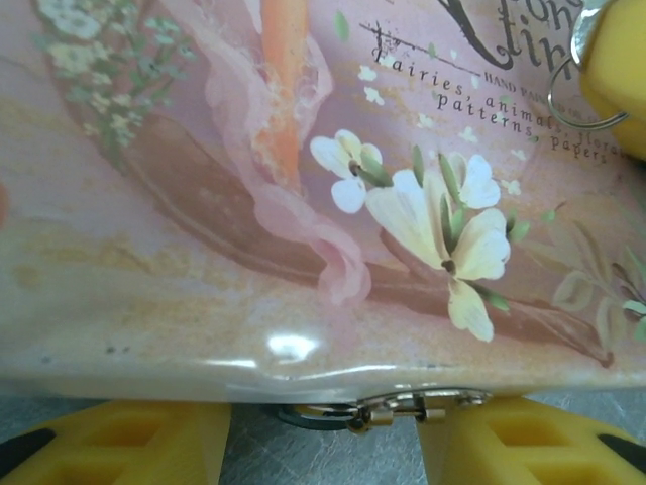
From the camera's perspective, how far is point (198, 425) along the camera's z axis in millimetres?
72

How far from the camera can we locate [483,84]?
0.252 ft

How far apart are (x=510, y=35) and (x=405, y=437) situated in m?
0.126

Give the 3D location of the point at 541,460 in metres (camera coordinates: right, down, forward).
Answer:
(0.033, 0.032, 0.058)

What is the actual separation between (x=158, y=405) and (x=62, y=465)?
0.057ft

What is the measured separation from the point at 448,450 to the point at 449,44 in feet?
0.252

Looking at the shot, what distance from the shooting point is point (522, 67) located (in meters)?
0.084

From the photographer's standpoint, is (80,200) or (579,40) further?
(579,40)

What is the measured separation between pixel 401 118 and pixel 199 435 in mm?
66

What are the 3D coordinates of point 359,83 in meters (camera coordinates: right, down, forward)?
(0.007, -0.025, 0.062)

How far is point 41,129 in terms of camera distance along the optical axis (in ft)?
0.133

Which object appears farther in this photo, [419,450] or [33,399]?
[419,450]

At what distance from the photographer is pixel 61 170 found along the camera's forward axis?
0.041m

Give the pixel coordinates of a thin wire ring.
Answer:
[552, 93]

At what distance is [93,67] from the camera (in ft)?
0.144

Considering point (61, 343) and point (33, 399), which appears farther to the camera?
point (33, 399)

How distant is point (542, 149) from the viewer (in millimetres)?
78

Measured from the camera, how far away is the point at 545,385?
62 millimetres

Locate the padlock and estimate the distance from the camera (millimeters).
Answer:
(348, 412), 59 millimeters
